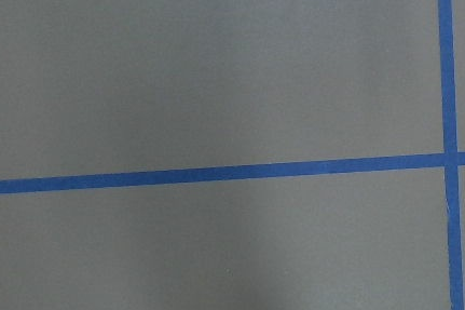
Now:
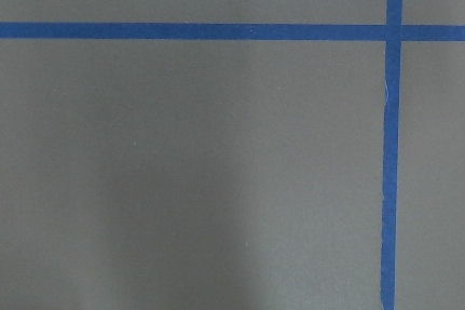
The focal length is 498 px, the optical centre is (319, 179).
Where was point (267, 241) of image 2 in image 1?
out of view
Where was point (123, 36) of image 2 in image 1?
[215, 177]
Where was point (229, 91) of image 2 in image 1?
[309, 218]
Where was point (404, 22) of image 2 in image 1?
[459, 150]
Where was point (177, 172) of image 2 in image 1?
[266, 292]
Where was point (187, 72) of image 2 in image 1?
[272, 205]
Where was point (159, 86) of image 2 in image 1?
[248, 219]
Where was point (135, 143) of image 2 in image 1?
[228, 269]
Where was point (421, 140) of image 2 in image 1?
out of view
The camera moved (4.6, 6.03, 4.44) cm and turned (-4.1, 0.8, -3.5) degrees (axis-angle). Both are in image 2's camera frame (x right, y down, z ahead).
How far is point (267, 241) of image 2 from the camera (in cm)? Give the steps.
In image 1: out of view, so can't triangulate
Depth by eye ~ 34.2 cm
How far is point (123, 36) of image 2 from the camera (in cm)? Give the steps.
In image 1: (215, 177)
Lens distortion: small
With the camera's turn undone = (215, 177) rotated by (4.1, -0.8, 3.5) degrees = (209, 135)
Disparity in y = 135 - 36 = 99 px
Pixels from centre = 135 - 179 = -44 px
Depth = (focal length * move down - pixels from centre * move ahead) / disparity = (498 * 6.03 - (-44) * 4.44) / 99 = (3002.94 - (-195.36)) / 99 = 3198.3 / 99 = 32.3 cm
